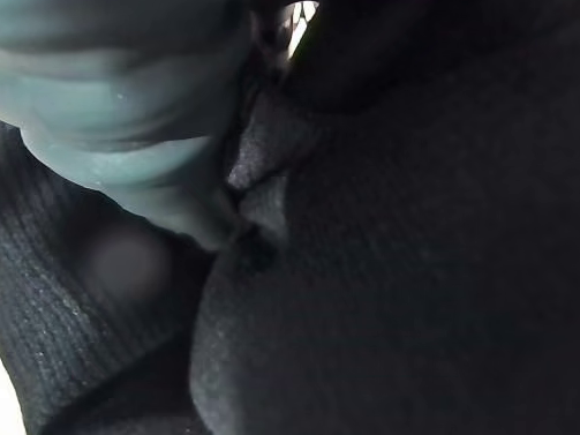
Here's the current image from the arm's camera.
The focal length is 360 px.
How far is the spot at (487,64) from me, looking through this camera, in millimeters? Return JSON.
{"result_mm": 61}
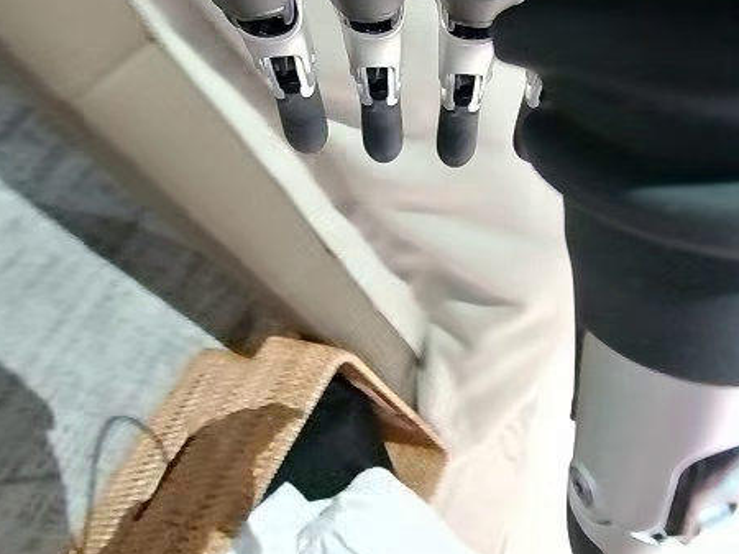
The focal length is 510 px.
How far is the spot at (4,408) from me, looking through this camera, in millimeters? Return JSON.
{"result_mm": 520}
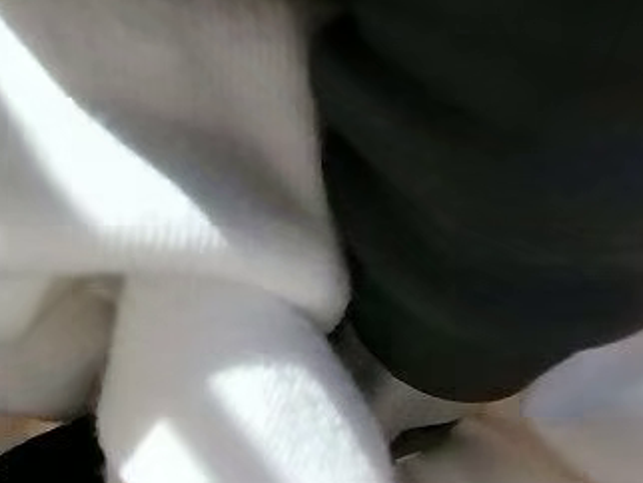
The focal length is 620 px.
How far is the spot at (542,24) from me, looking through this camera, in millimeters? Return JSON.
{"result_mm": 70}
